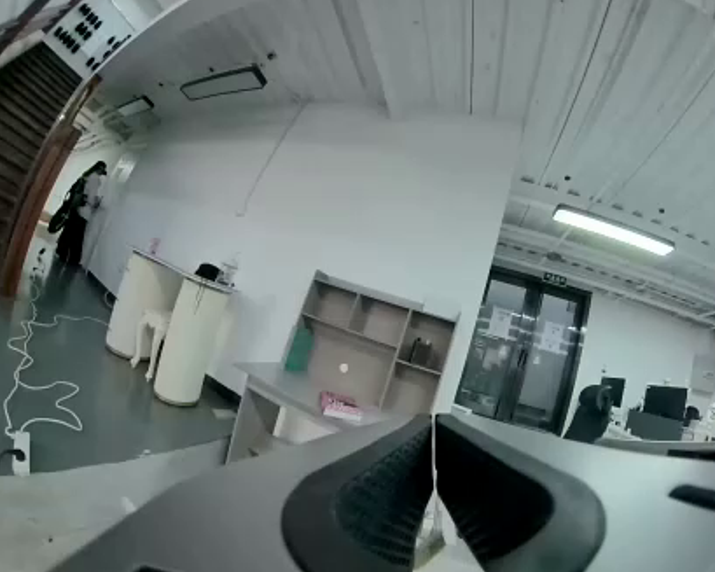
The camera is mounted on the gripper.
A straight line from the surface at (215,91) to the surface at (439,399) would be 3.05 meters long.
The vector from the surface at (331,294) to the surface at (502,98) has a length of 1.85 meters.
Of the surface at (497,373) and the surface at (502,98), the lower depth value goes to the surface at (502,98).
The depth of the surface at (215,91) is 2.10 meters.
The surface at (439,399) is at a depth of 1.25 meters.
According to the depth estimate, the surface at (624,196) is 1.56 meters from the camera.
